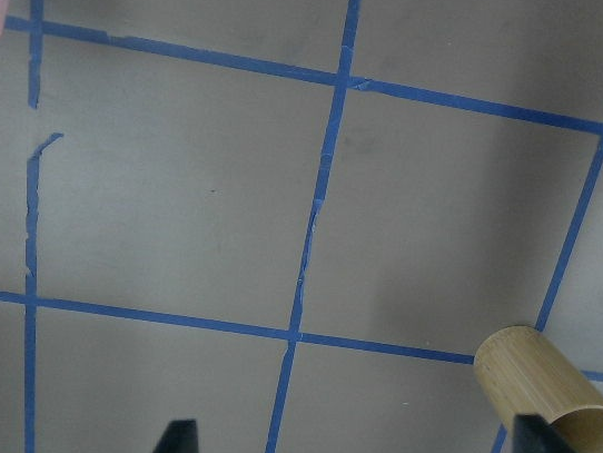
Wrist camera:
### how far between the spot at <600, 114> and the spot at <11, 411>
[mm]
620 mm

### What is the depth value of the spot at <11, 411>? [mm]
516 mm

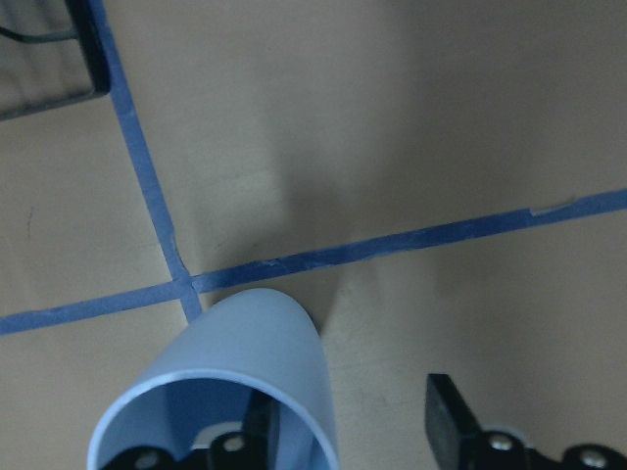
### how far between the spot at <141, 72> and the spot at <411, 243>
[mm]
151 mm

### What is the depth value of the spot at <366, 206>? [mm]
219 mm

